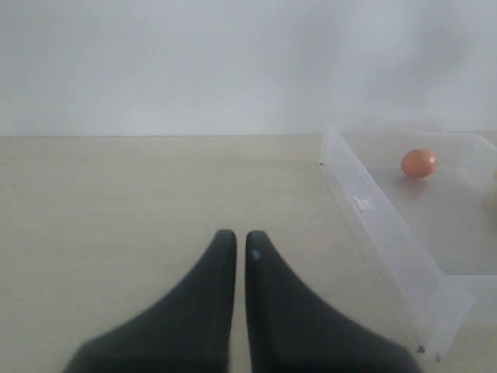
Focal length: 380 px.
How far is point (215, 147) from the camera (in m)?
0.641
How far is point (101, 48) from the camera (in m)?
0.603
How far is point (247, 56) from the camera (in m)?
0.634
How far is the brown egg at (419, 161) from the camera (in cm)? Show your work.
Actual size ≈ 4.1 cm
Edges: (419, 149), (419, 178)
Size in pixels = 178 - 149 = 29 px
Depth = focal length · actual size / size in pixels = 380 · 4.1 / 29 = 53.7 cm
